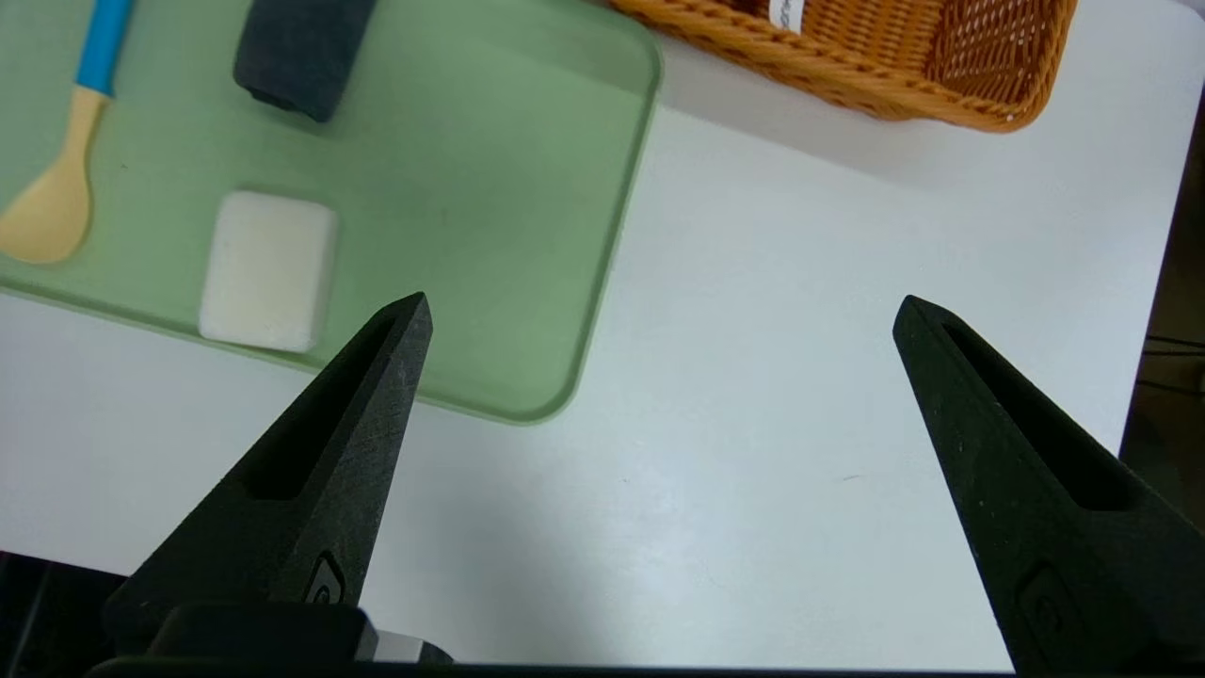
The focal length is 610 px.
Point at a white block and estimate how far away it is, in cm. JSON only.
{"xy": [274, 232], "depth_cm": 34.4}
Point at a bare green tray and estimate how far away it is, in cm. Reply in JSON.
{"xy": [471, 161], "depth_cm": 38.8}
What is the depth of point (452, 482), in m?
0.380
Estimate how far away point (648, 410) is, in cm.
39.9
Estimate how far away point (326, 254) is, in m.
0.350
